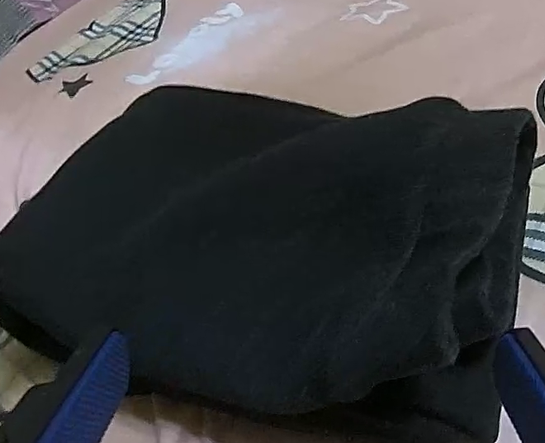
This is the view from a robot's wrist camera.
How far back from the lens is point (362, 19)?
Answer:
about 41.6 centimetres
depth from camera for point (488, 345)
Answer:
about 15.5 centimetres
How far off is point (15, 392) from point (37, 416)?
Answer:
about 18.0 centimetres
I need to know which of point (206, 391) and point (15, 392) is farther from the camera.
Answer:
point (15, 392)
